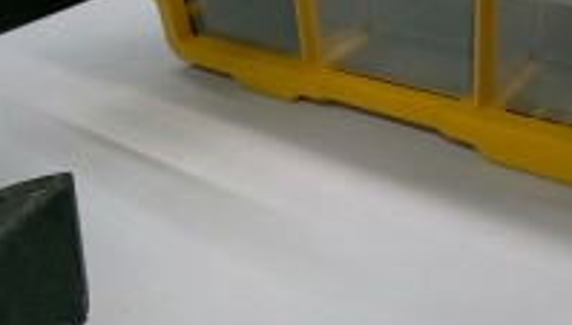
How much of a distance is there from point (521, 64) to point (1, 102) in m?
0.379

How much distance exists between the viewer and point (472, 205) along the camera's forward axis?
296 mm

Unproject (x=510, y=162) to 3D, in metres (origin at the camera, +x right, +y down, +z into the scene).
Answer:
(0.115, 0.000, 0.313)

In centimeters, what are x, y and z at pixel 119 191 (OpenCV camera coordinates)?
(-9.2, 1.6, 35.7)

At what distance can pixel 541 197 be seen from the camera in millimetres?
293

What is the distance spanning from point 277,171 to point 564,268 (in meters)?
0.159

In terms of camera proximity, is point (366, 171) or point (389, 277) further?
point (366, 171)

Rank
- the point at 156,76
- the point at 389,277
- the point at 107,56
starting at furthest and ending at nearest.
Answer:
the point at 107,56, the point at 156,76, the point at 389,277

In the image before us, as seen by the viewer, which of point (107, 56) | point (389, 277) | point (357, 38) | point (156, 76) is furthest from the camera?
point (107, 56)

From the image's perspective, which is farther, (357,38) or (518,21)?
(357,38)

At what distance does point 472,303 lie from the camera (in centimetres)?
24.5

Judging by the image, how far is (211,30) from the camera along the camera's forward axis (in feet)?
1.524

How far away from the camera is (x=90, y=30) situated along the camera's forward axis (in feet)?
1.974

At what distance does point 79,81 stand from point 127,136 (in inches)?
4.63

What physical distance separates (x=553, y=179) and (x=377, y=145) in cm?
9.9

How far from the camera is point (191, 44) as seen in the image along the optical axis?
0.465m

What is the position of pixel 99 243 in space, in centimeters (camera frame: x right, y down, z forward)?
(-9.2, 4.0, 31.9)

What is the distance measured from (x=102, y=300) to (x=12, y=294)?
0.215m

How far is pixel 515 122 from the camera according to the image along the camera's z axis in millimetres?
308

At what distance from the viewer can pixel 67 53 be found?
560 millimetres

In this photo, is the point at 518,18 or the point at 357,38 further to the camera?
the point at 357,38

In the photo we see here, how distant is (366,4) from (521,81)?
0.100 m

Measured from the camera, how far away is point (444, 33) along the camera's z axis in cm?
32.3
